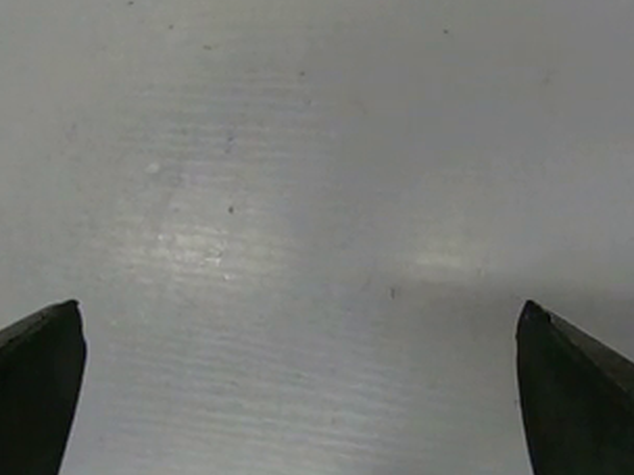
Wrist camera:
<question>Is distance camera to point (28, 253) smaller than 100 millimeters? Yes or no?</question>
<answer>no</answer>
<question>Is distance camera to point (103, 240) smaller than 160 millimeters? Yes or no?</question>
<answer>no</answer>
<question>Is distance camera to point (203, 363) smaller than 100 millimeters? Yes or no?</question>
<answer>no</answer>
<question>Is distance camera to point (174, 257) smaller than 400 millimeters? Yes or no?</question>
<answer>yes</answer>
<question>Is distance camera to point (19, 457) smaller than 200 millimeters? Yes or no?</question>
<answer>yes</answer>
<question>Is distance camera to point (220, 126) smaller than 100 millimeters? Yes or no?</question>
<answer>no</answer>
